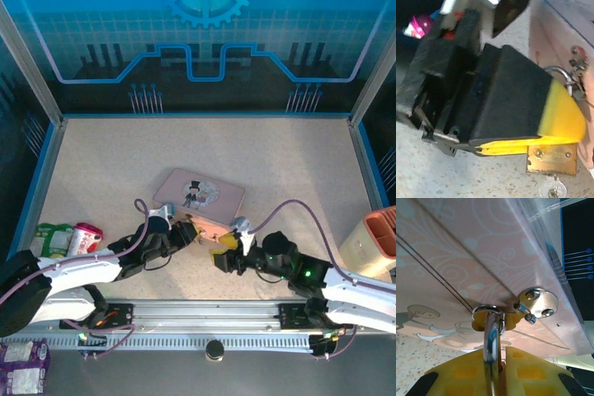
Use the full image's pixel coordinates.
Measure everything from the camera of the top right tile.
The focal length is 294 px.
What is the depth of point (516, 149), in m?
0.182
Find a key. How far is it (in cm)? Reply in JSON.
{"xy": [554, 192], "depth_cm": 17.4}
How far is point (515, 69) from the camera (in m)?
0.163
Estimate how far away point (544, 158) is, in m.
0.174
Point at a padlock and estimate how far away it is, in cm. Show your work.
Location: (551, 158)
Endpoints: (528, 157), (576, 159)
Size in pixels = √((576 − 528)² + (159 − 157)²) = 48 px
Actual size ≈ 2.9 cm
Distance from the camera = focal length × actual size ÷ size in pixels = 294 × 2.9 ÷ 48 = 17.8 cm
